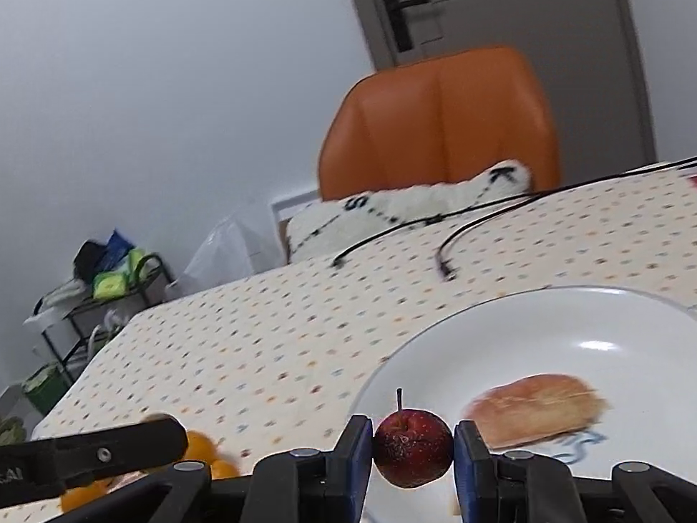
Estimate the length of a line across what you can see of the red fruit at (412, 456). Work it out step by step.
Real span ~ 2.0 cm
Edges: (412, 409), (412, 487)
Apparent span = 487 - 409 = 78 px
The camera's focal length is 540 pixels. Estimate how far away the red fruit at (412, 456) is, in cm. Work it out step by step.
Distance = focal length * real span / apparent span = 540 * 2.0 / 78 = 13.8 cm
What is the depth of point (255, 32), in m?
1.574
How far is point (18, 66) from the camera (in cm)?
153.4
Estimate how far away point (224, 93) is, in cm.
166.9
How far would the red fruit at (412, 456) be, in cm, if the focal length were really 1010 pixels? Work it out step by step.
Distance = focal length * real span / apparent span = 1010 * 2.0 / 78 = 25.9 cm
